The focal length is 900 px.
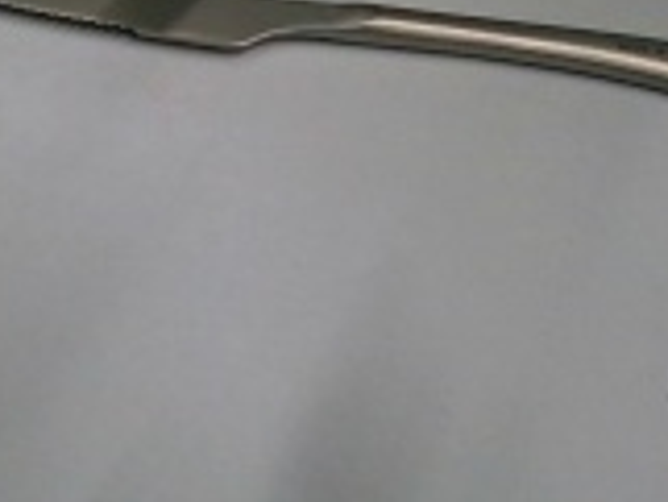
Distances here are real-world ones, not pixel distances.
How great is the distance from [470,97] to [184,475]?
0.125 metres

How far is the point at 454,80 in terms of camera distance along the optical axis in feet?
0.776

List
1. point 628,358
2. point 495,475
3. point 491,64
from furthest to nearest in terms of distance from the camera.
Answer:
point 491,64
point 628,358
point 495,475

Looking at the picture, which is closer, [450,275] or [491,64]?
[450,275]

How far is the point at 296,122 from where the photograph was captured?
0.213m

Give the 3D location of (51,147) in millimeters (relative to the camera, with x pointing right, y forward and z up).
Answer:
(-62, 189, 22)

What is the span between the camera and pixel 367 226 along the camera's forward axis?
0.199 metres

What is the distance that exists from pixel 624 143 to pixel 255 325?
0.113m

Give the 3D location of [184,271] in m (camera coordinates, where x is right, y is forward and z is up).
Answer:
(-0.030, 0.179, -0.004)

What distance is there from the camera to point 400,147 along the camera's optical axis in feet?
0.711

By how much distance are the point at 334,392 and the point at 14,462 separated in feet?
0.195

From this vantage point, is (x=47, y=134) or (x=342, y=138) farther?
(x=342, y=138)

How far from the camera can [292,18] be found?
0.756 ft

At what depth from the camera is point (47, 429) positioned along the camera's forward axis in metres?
0.152

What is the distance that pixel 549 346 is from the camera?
193 millimetres

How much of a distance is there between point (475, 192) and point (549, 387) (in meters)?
0.049

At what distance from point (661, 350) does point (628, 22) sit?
0.113m

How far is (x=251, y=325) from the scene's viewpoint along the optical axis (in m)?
0.176

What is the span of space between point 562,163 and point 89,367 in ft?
0.411

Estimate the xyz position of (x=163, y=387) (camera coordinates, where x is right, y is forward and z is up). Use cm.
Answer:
(-3.1, 16.3, -2.5)

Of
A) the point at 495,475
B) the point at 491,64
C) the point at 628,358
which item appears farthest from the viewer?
the point at 491,64

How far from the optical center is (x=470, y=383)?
7.18 inches

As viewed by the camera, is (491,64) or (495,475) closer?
(495,475)
